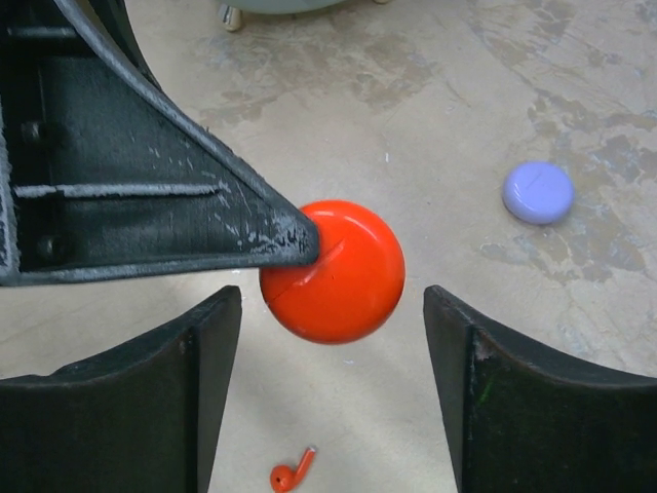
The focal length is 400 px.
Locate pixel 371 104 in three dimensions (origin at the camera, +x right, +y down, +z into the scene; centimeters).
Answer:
(3.2, -13.1, 35.6)

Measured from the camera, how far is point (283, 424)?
264 millimetres

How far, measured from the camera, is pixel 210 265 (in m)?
0.114

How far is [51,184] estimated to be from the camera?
0.353ft

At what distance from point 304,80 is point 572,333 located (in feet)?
0.994

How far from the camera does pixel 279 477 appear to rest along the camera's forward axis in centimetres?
24.5

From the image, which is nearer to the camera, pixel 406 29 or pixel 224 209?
pixel 224 209

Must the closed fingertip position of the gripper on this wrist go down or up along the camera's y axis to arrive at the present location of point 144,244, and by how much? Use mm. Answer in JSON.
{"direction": "up", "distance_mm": 18}

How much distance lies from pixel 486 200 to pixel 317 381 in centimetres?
18.6

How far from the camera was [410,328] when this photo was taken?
0.925ft

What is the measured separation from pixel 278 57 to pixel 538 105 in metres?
0.241

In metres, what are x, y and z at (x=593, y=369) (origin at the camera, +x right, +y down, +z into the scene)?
(0.049, 0.022, 0.075)

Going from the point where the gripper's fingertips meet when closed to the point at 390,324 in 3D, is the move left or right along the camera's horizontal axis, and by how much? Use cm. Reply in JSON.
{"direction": "right", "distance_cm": 4.0}

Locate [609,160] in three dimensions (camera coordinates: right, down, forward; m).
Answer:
(0.220, -0.073, 0.320)

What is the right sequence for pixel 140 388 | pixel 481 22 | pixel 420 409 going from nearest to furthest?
1. pixel 140 388
2. pixel 420 409
3. pixel 481 22

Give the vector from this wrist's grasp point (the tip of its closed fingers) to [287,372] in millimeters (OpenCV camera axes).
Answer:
(-31, 67, 127)

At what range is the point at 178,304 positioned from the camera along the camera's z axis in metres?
0.300

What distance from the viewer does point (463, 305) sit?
0.119 meters

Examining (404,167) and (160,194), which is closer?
(160,194)

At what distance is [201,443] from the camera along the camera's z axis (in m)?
0.106

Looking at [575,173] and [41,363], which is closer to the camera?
[41,363]

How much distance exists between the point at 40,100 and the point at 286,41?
332 millimetres

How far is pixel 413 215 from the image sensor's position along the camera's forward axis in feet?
1.029

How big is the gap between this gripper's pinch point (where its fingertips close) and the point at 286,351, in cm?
14.6

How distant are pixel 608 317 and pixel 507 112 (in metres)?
0.183

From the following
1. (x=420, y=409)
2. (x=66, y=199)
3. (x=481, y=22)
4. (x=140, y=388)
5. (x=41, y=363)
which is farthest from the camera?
(x=481, y=22)

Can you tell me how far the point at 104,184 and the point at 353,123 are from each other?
269 millimetres
